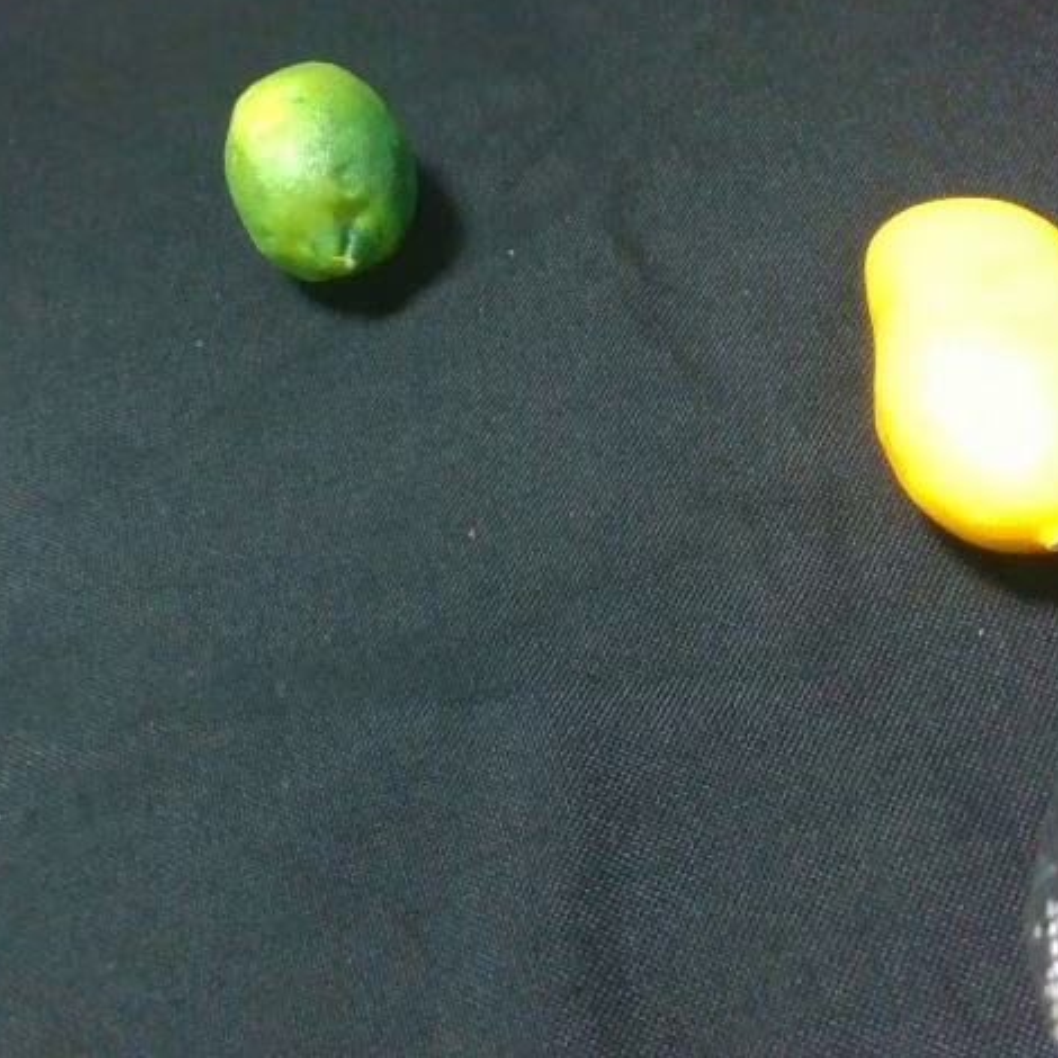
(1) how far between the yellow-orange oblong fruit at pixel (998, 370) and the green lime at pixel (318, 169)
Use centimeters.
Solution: approximately 17.0 cm
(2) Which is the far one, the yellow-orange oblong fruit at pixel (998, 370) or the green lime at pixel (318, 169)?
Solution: the green lime
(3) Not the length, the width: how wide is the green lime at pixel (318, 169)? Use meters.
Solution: approximately 0.049 m
